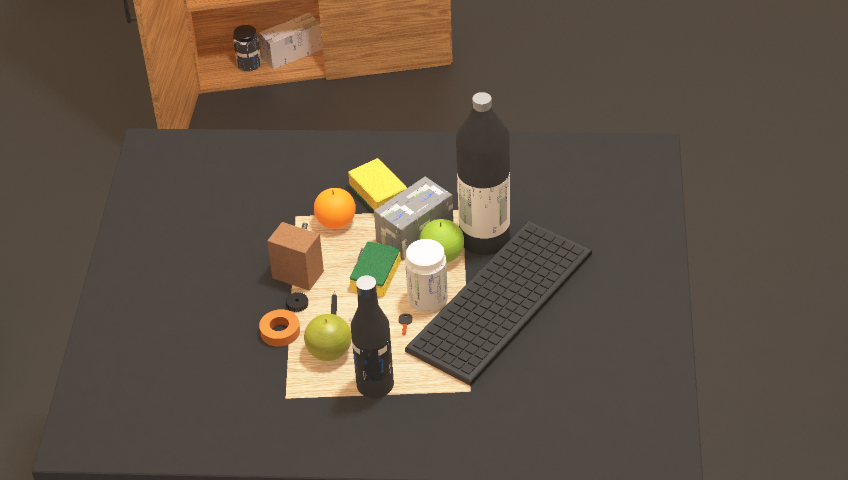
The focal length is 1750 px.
**Question:** Please tell me the depth of the keyboard at x=498, y=302 as seen from the camera.
**Answer:** about 2.88 m

**Question:** The sponge at x=375, y=183 is how far from the camera?
**Answer:** about 3.07 m

**Question:** Work out which of pixel x=691, y=257 and pixel x=645, y=424 is closer to the camera.
**Answer:** pixel x=645, y=424

**Question:** How far from the sponge at x=375, y=183 is the bottle at x=371, y=342?
**Answer:** about 0.47 m

**Question:** Depth to the bottle at x=371, y=342, please.
**Answer:** about 2.68 m

**Question:** How far is the box at x=295, y=256 from me, looking through this camera?
**Answer:** about 2.90 m

**Question:** What's the distance to pixel x=726, y=214 from the camera position?
**Answer:** about 4.39 m

**Question:** Camera-to-pixel x=518, y=312 range?
**Answer:** about 2.87 m

